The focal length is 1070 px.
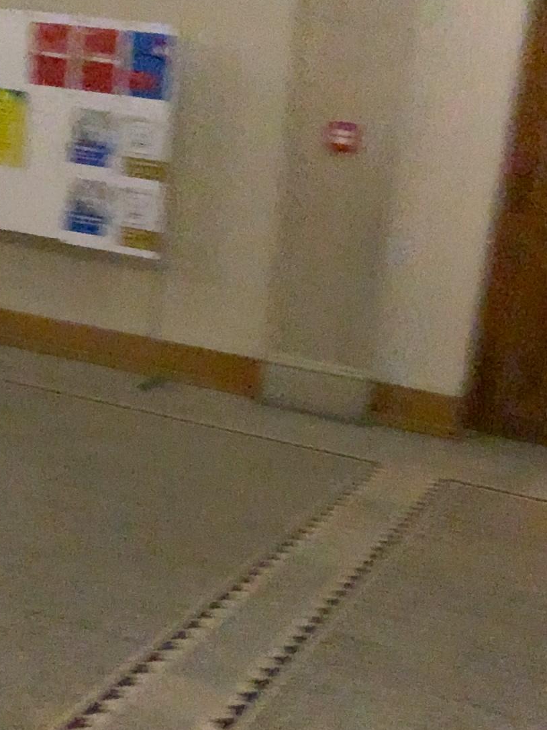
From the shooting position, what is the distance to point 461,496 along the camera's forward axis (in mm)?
4709

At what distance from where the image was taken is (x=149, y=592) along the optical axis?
3.39 m

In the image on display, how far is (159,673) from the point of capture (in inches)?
114

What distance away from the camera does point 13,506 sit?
396 cm

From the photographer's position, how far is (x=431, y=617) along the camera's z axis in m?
3.44

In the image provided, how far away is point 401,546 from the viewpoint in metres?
4.02

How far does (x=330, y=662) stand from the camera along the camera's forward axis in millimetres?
3062

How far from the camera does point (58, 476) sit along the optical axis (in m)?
4.36
